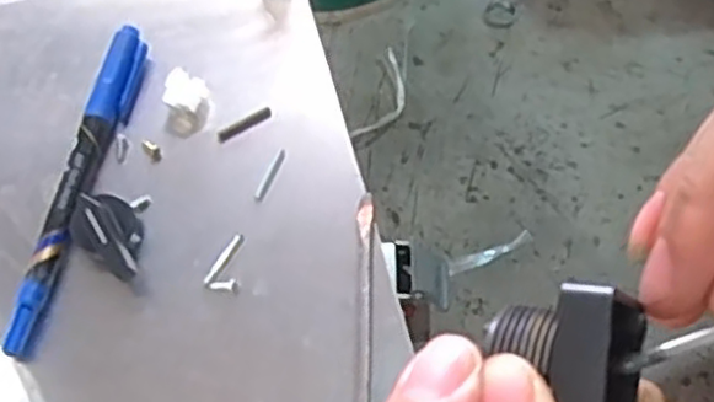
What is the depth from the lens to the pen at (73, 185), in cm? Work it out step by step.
Edge pixels: (138, 29), (14, 360)
Actual size parallel to the image plane ≈ 13.4 cm
Apparent size = √((138 − 14)² + (360 − 29)²) = 353 px
Focal length ≈ 810 px
Depth = focal length × actual size ÷ apparent size = 810 × 13.4 ÷ 353 = 30.7 cm
